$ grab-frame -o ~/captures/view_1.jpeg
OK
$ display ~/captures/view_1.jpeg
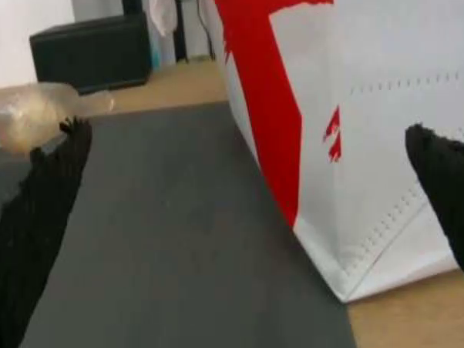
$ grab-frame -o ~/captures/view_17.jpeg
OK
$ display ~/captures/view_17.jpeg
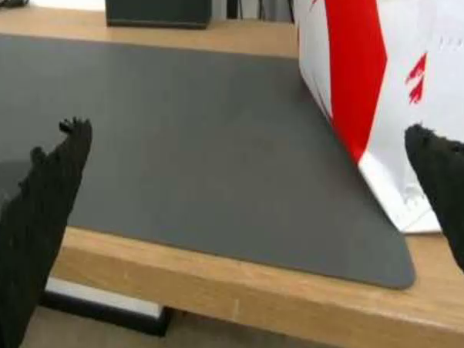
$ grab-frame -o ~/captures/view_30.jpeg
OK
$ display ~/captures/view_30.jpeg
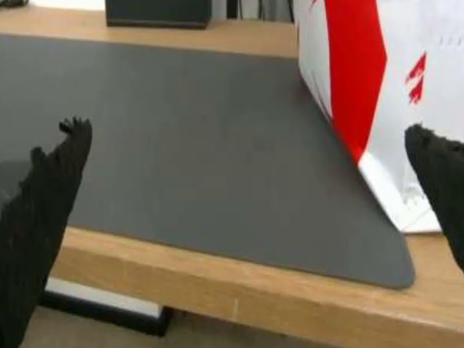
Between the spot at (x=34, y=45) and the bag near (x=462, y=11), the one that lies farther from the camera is the spot at (x=34, y=45).
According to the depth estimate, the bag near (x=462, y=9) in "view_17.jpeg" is 207 millimetres from the camera.
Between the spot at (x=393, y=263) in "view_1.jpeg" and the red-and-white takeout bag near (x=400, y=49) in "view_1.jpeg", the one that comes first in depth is the red-and-white takeout bag near (x=400, y=49) in "view_1.jpeg".
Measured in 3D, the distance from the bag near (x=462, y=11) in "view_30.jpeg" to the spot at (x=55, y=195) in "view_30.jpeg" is 216 millimetres.
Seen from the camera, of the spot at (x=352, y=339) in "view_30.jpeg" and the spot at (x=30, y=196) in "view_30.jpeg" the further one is the spot at (x=352, y=339) in "view_30.jpeg".
